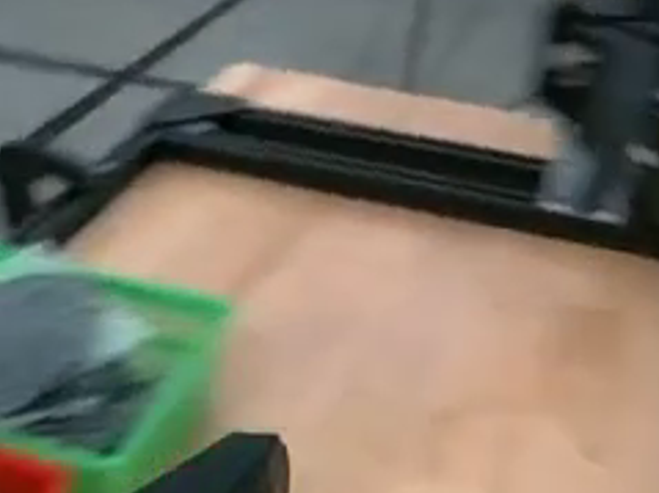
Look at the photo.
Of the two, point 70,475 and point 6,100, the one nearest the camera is point 70,475.
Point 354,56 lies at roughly 292.2 centimeters from the camera.
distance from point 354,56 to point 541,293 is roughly 247.3 centimeters
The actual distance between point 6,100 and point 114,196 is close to 222.1 centimeters.
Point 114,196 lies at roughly 61.3 centimeters from the camera.
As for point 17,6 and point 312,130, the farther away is point 17,6.
